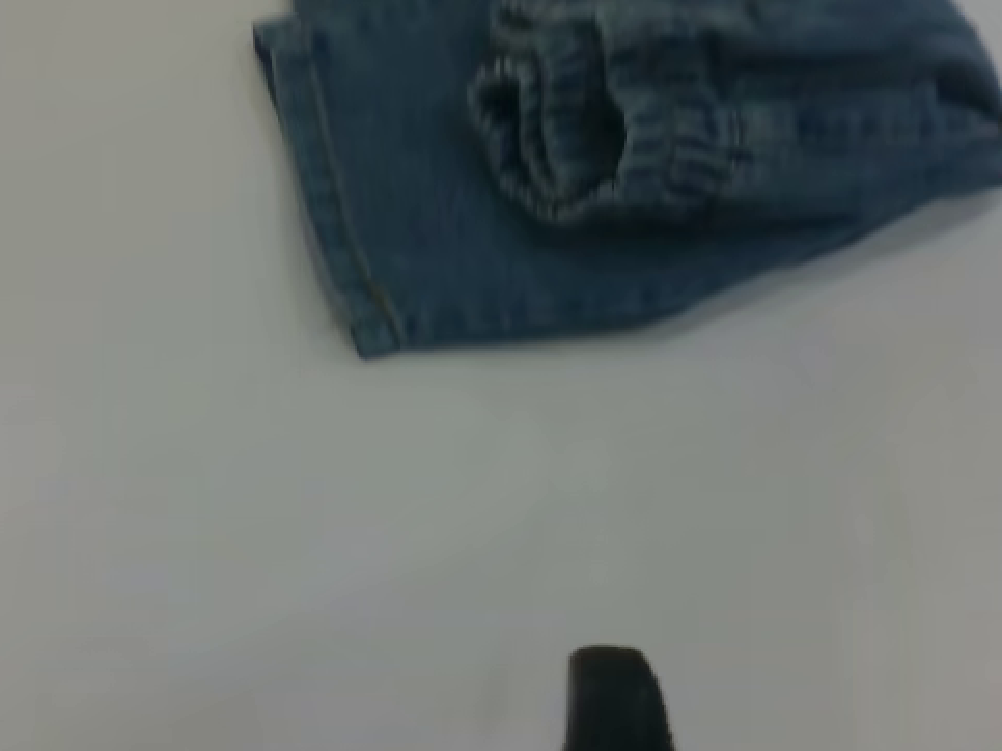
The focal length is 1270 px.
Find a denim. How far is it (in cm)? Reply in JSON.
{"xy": [550, 142], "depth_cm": 53.9}
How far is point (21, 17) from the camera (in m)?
0.597
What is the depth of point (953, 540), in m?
0.468
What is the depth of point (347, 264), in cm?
51.7
